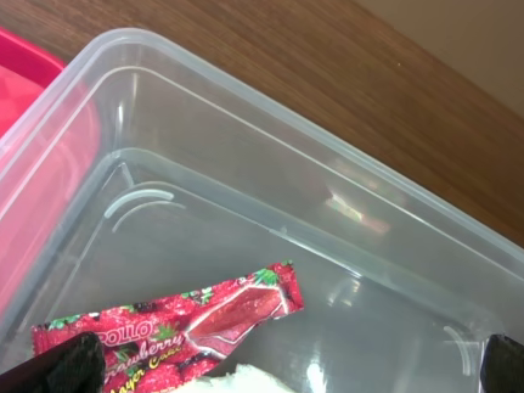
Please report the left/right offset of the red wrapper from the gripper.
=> 0.060 m left
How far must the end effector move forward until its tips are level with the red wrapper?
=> around 0.073 m
